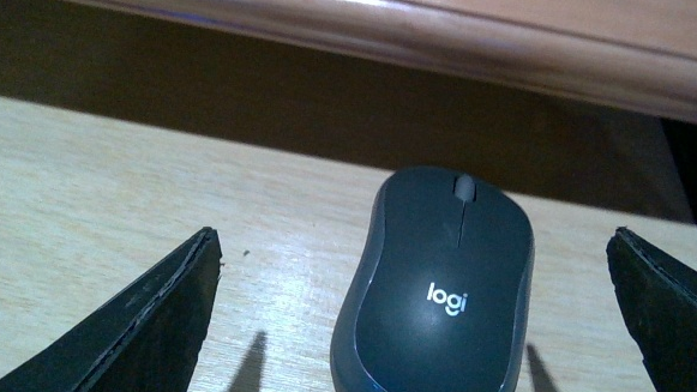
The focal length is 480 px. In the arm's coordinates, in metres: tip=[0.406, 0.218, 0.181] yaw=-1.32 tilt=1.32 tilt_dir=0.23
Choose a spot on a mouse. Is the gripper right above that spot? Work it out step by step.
Mouse: pixel (437, 307)
Going straight down, the gripper lands at: (382, 333)
Offset right in the picture ≈ 0.015 m
Offset up in the picture ≈ 0.006 m
Picture right, in the arm's axes = (cos(yaw), sin(yaw)) = (cos(-1.32), sin(-1.32)) = (0.248, -0.969)
Picture up, in the arm's axes = (-sin(yaw), cos(yaw)) = (0.969, 0.248)
Move = offset right × picture right + offset up × picture up = 0.015 × (0.248, -0.969) + 0.006 × (0.969, 0.248) = (0.010, -0.013) m
Target = tip + move = (0.406, 0.218) + (0.010, -0.013) = (0.416, 0.205) m
Length of the move = √(0.010² + (-0.013)²) = 0.016 m
Lined up (within 0.02 m)? 0.016 < 0.02, so yes
